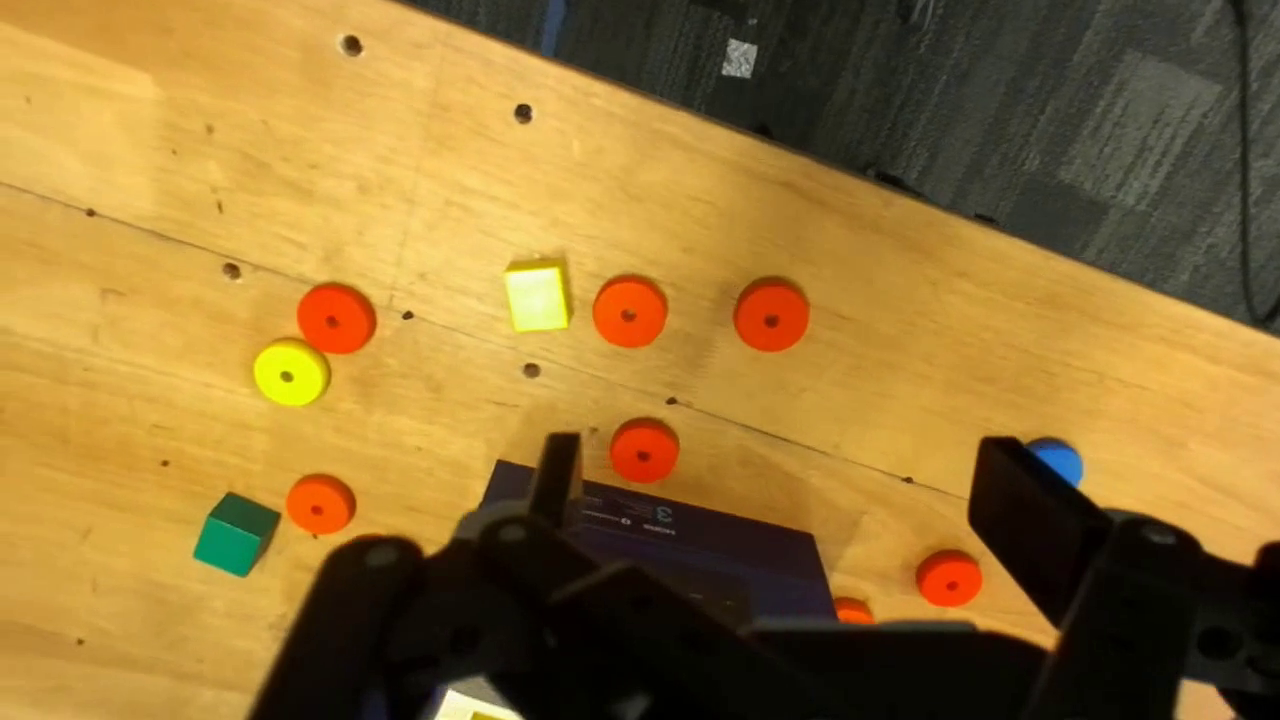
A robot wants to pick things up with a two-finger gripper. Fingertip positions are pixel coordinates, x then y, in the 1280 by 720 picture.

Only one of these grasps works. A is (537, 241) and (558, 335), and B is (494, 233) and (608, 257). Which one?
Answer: A

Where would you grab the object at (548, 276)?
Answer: [[492, 295], [591, 286]]

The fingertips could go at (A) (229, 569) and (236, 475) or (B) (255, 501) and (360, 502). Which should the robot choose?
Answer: A

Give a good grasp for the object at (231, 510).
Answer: [[199, 509], [288, 547]]

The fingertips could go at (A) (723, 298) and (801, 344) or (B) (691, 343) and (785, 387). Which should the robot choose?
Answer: A

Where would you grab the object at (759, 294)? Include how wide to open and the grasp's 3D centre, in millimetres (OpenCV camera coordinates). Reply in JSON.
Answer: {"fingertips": [[714, 332], [828, 291]], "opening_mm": 60, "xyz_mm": [64, -26, 372]}

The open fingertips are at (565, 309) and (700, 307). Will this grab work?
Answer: No

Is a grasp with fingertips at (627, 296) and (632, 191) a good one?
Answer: No

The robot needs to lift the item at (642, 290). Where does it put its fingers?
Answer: [[624, 357], [633, 256]]

